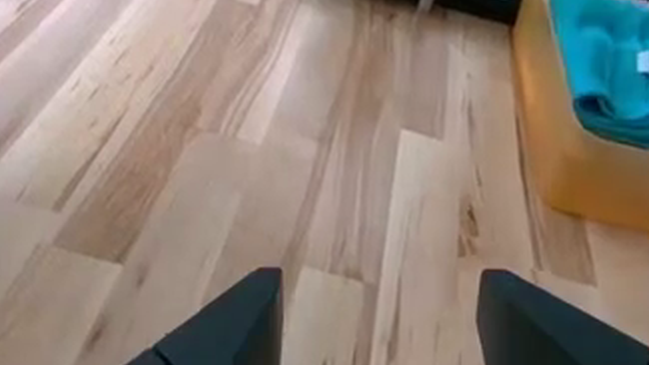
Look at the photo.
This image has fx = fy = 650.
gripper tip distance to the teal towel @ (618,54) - 16.8 inches
